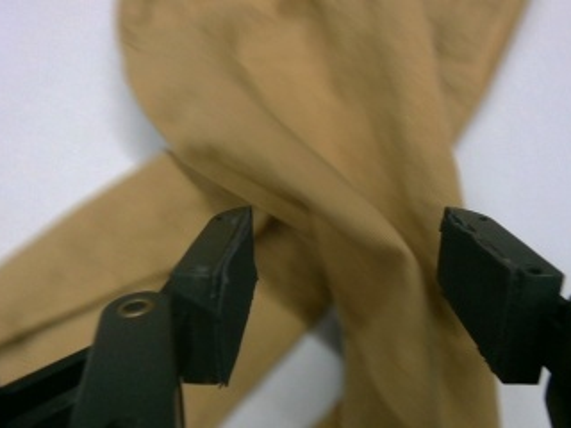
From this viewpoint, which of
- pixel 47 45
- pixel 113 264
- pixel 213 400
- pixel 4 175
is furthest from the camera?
pixel 47 45

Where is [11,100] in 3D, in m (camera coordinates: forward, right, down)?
(0.169, -0.113, -0.047)

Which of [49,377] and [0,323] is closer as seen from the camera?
[49,377]

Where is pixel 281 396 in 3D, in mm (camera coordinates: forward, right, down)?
(132, -1, 62)

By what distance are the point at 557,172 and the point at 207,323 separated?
0.174 metres

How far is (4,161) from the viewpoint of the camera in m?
0.158

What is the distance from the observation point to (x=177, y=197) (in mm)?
146

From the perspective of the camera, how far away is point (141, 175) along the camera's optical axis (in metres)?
0.148

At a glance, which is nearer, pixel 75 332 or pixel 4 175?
pixel 75 332

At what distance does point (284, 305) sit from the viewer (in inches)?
5.28

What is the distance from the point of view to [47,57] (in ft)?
0.585

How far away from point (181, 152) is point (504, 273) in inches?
4.58

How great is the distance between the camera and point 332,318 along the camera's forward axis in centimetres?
13.1

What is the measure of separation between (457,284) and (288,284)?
2.57 inches

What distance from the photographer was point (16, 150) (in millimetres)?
160

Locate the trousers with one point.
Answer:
(322,134)

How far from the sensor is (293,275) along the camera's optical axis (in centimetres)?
14.0
